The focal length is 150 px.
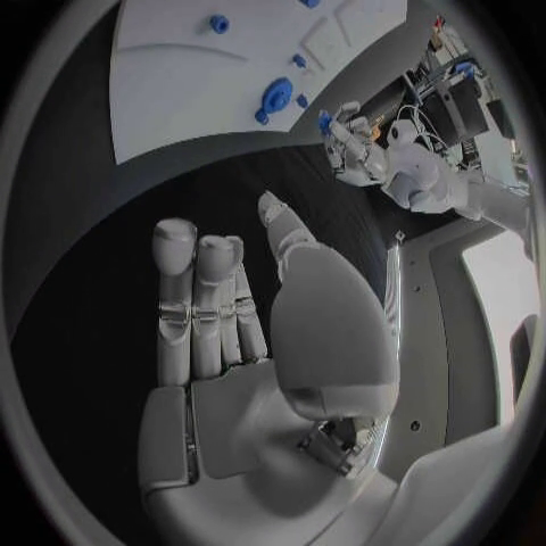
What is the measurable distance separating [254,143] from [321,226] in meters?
0.970

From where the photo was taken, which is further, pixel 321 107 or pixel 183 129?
pixel 321 107

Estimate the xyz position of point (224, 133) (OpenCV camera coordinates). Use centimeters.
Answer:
(-7.9, -20.1, 22.5)

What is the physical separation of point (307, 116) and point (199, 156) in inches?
12.59

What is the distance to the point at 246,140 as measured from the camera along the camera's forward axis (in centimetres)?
28.5

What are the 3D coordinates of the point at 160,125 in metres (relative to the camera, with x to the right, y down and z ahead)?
(-0.125, -0.137, 0.119)

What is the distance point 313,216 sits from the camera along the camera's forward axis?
3.692 ft

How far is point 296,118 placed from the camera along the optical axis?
0.307 metres

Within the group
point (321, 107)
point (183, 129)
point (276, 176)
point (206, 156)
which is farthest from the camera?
point (276, 176)

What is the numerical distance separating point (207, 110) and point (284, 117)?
20.4 cm

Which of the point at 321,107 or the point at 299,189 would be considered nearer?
the point at 321,107

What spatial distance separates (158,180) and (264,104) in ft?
0.657

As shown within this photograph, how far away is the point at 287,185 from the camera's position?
1.001 metres

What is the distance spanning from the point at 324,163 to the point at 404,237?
2.080 metres

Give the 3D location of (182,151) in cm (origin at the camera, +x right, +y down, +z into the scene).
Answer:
(-13.7, -15.4, 19.1)

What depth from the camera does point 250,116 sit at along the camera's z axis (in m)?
0.214

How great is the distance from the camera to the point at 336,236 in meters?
1.299

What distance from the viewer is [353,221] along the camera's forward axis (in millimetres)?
1634

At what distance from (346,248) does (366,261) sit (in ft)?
1.876

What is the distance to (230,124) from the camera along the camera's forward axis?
20.2cm

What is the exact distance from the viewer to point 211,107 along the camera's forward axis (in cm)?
14.9

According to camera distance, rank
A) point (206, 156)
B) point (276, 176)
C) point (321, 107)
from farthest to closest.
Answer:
point (276, 176), point (321, 107), point (206, 156)

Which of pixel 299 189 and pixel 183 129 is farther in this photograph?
pixel 299 189
